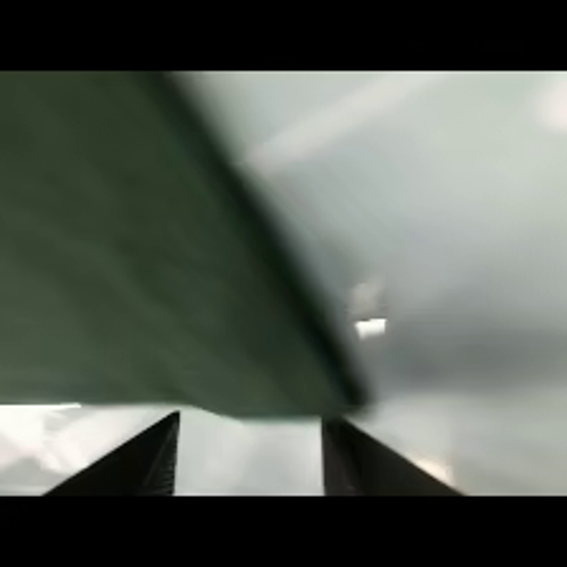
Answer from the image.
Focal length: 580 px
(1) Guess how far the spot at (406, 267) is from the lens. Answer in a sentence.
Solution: The z-distance from the camera to the spot at (406, 267) is 0.139 m.
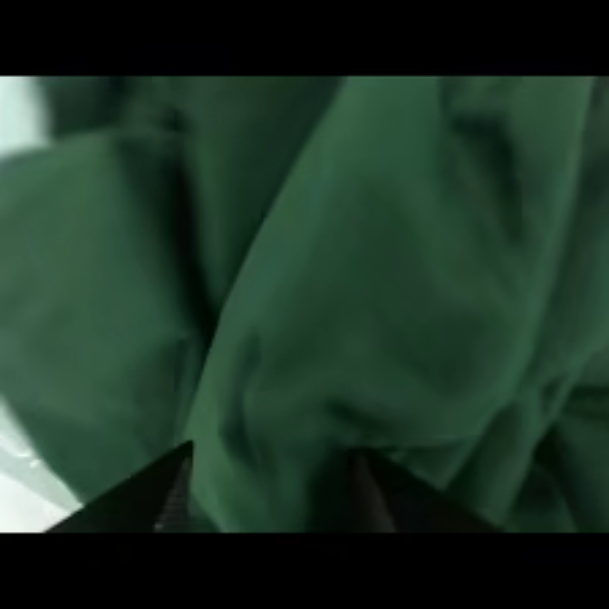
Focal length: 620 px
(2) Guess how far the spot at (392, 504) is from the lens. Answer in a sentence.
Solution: The z-distance from the camera to the spot at (392, 504) is 0.150 m.
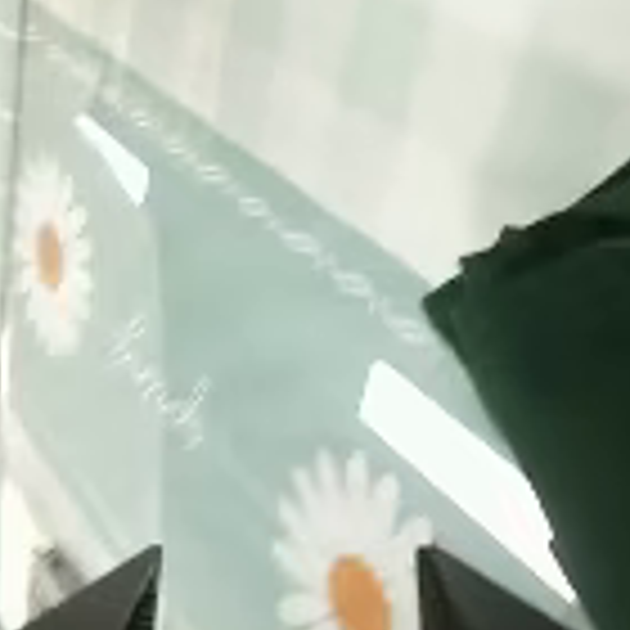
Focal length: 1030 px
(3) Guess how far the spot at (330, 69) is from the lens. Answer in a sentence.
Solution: The z-distance from the camera to the spot at (330, 69) is 0.370 m.
